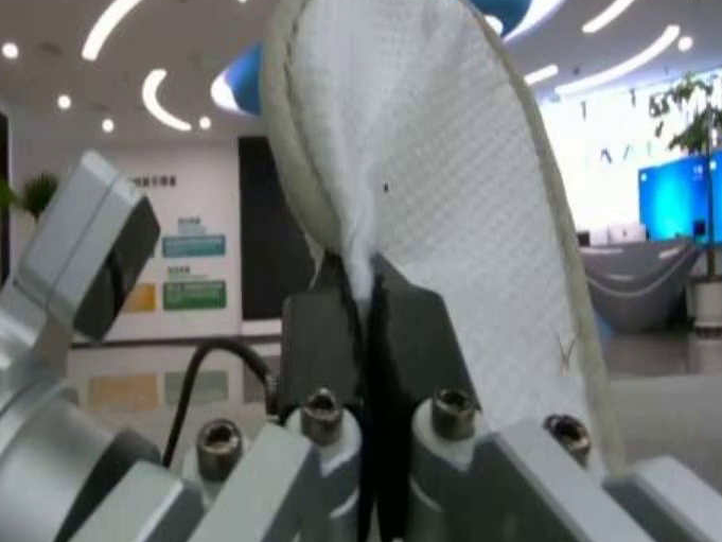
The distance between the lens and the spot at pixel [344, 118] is 0.5 ft.
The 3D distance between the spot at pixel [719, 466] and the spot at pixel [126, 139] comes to 18.5 ft.
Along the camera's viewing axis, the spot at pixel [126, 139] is 18.4 ft out.
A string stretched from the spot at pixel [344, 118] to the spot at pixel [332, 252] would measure 0.1 ft.
